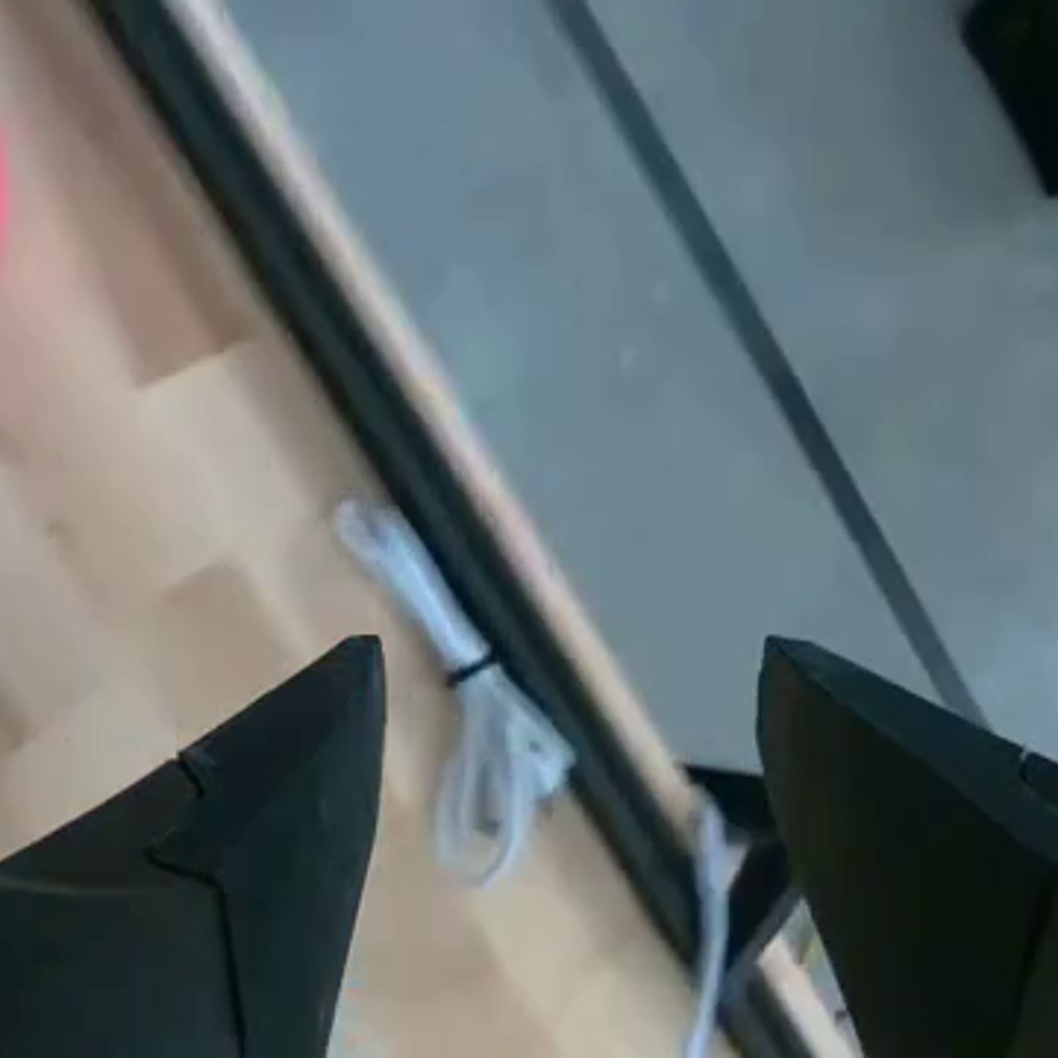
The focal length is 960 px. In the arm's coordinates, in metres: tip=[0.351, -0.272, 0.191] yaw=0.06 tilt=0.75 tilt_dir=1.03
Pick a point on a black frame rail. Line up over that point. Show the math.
Black frame rail: pixel (195, 116)
Going straight down, the gripper lands at: (223, 728)
Error right in the image ≈ -0.026 m
Error up in the image ≈ 0.182 m
Image right, in the arm's axes = (cos(yaw), sin(yaw)) = (cos(0.06), sin(0.06)) = (0.998, 0.060)
Image up, in the arm's axes = (-sin(yaw), cos(yaw)) = (-0.060, 0.998)
Move = error right * image right + error up * image up = -0.026 * (0.998, 0.060) + 0.182 * (-0.060, 0.998) = (-0.037, 0.180) m
Goal = tip + move = (0.351, -0.272) + (-0.037, 0.180) = (0.314, -0.092) m
Distance to move = sqrt((-0.037)^2 + 0.180^2) = 0.184 m
Already lined up (within 0.02 m)? 0.184 >= 0.02, so no
